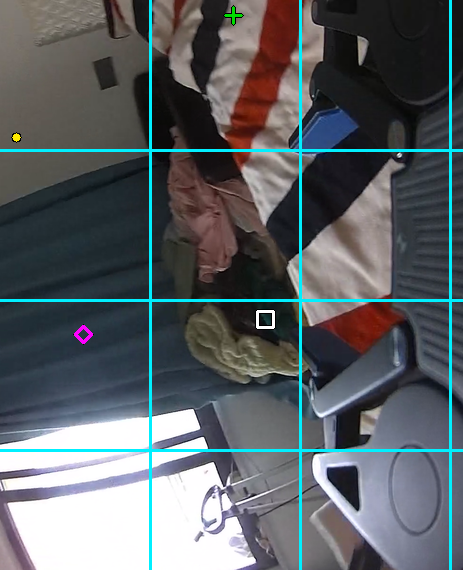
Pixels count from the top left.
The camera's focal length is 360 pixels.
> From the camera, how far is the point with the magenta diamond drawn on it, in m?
approx. 1.53 meters
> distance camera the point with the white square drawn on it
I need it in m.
approx. 1.17 meters
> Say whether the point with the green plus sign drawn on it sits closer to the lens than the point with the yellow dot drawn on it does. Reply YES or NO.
YES
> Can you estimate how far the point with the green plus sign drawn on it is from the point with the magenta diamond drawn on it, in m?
approx. 1.45 meters
